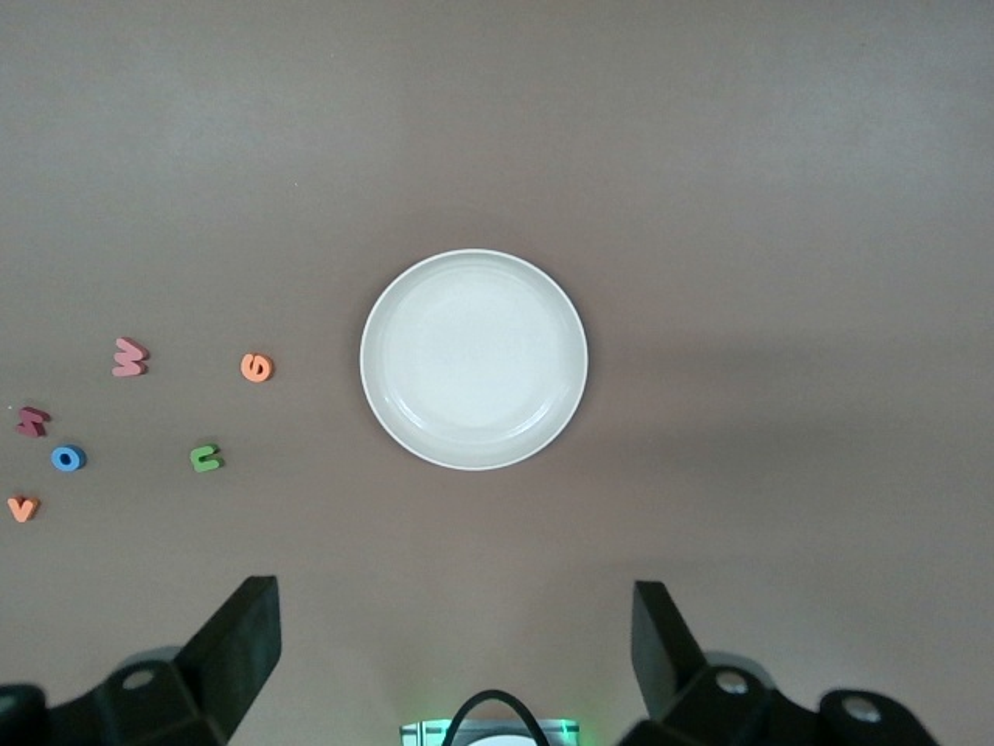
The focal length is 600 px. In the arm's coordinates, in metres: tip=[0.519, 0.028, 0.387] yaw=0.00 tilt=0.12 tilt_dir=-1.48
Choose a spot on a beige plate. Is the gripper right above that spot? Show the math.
Beige plate: at (474, 358)
Spot straight below the gripper: (479, 339)
Error right in the picture ≈ -0.004 m
Error up in the picture ≈ -0.017 m
Picture right, in the arm's axes = (cos(yaw), sin(yaw)) = (cos(0.00), sin(0.00)) = (1.000, 0.000)
Picture up, in the arm's axes = (-sin(yaw), cos(yaw)) = (0.000, 1.000)
Move = error right × picture right + error up × picture up = -0.004 × (1.000, 0.000) + (-0.017) × (0.000, 1.000) = (-0.004, -0.017) m
New position = tip + move = (0.519, 0.028) + (-0.004, -0.017) = (0.515, 0.011) m
Distance to move = √((-0.004)² + (-0.017)²) = 0.017 m
Lined up (within 0.02 m)? 0.017 < 0.02, so yes
